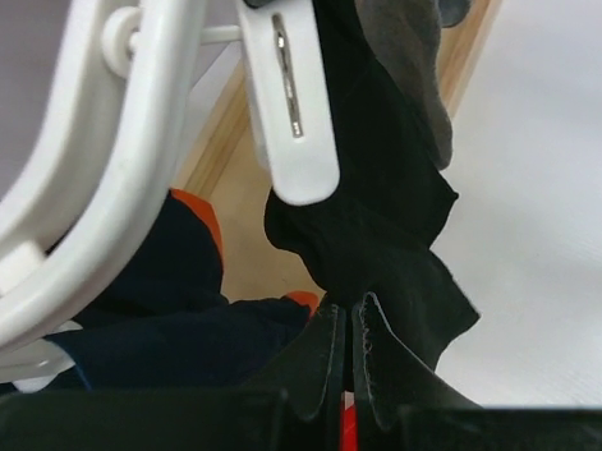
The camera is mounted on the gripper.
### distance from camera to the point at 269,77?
109 mm

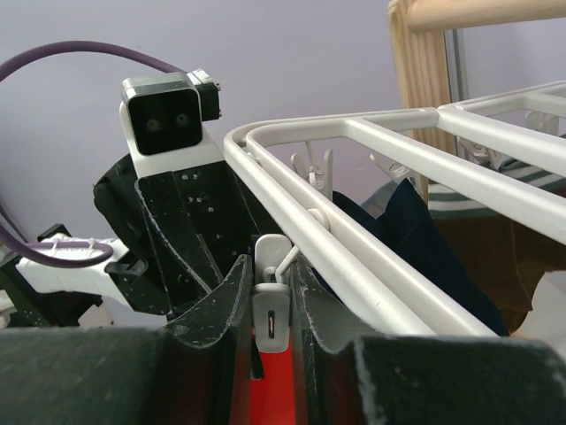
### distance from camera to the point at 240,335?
74 mm

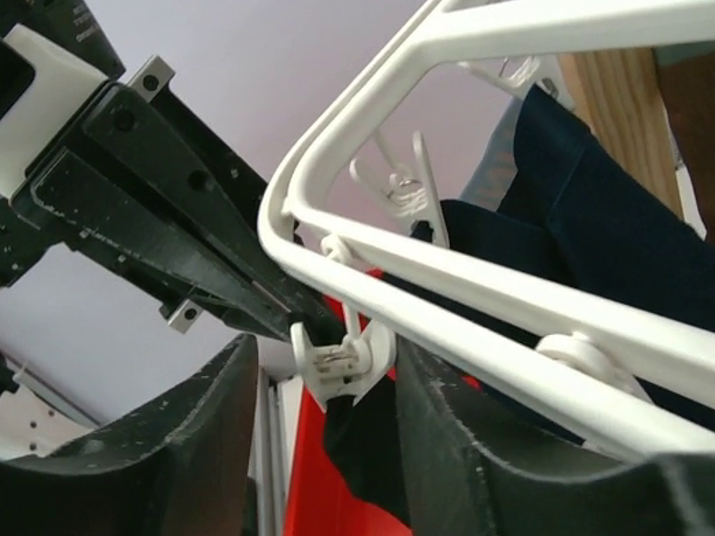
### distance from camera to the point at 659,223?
245 mm

